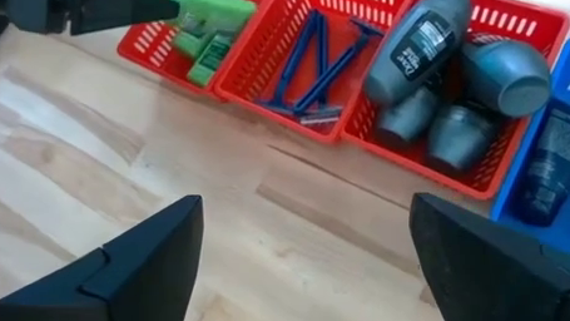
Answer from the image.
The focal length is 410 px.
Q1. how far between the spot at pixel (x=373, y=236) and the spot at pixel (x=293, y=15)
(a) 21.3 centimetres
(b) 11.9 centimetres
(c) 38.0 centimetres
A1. (a)

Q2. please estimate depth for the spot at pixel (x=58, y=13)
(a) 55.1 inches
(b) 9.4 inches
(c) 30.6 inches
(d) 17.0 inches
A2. (b)

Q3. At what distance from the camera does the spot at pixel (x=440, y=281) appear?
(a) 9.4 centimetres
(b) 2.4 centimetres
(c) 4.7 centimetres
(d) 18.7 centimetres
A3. (a)

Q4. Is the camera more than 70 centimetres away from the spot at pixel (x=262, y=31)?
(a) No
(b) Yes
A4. (a)

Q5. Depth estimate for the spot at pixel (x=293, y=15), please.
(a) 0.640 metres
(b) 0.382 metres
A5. (b)

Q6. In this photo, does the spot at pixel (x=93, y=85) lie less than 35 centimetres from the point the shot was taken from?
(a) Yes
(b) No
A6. (b)

